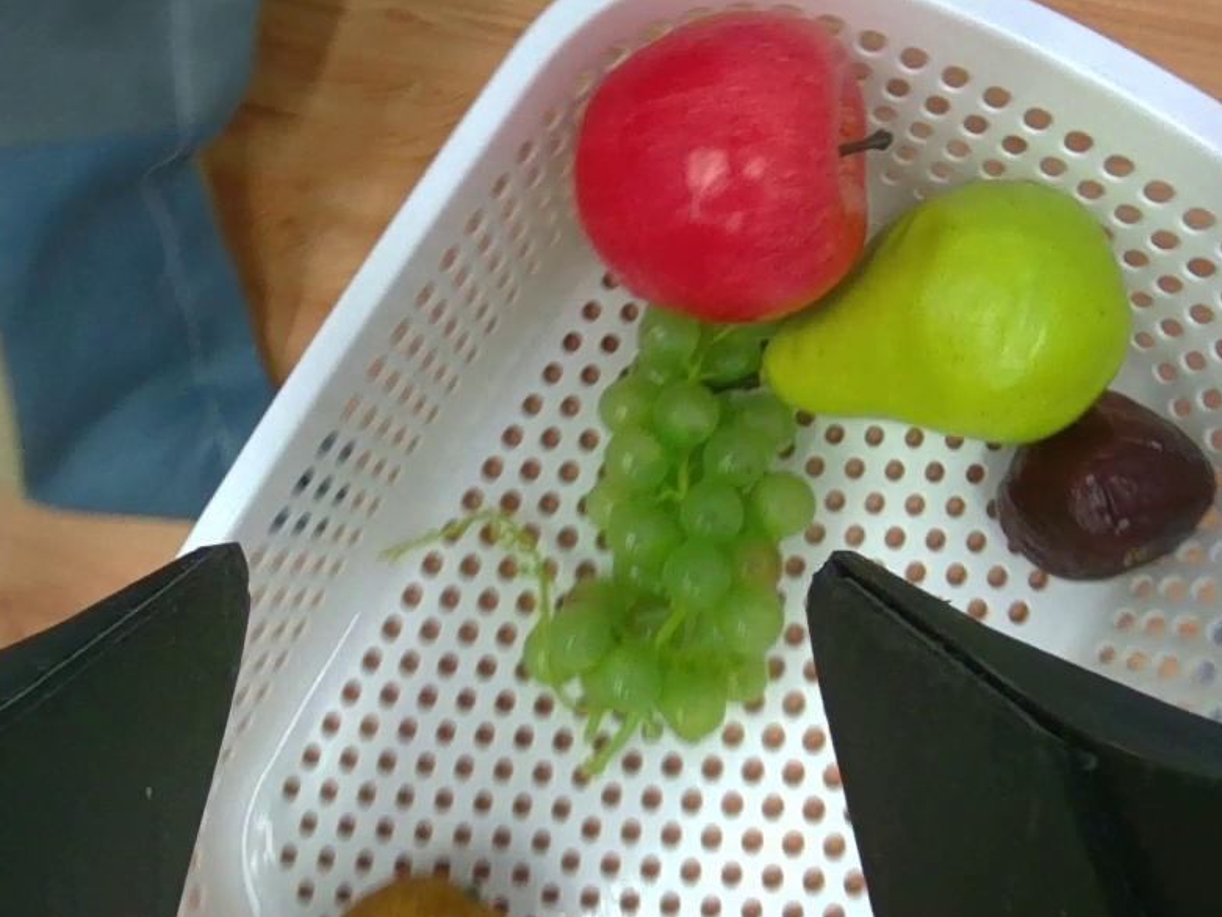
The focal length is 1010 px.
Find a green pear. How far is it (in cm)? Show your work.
Pixel: (966, 341)
Edge pixels: (933, 429), (971, 183)
Span in pixels = sqrt((971 - 933)**2 + (429 - 183)**2) = 249 px
Real span ~ 6.4 cm
Depth = focal length * real span / span in pixels = 1010 * 6.4 / 249 = 26.0 cm
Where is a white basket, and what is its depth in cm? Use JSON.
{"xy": [673, 881], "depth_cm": 30.5}
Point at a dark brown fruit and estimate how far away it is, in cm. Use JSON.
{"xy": [1105, 495], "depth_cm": 26.5}
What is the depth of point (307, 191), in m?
0.34
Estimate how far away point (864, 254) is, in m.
0.28
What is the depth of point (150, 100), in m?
0.25
